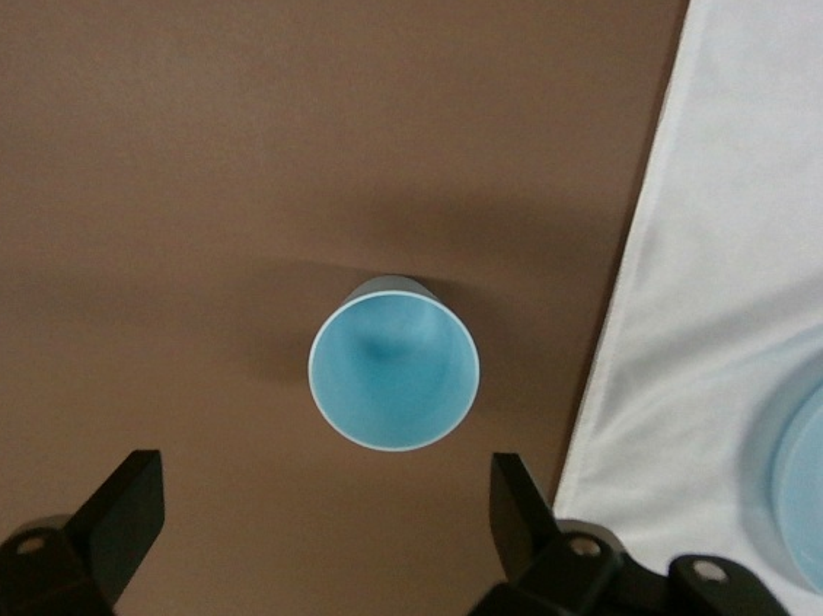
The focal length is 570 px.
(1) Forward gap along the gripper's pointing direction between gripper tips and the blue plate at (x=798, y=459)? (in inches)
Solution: 6.6 inches
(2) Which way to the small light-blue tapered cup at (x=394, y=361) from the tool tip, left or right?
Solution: Right
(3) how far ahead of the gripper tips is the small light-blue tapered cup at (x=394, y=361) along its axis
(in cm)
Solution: 16.8 centimeters
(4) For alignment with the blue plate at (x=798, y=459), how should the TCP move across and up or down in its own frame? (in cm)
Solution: Right 27.4 centimeters, down 6.5 centimeters
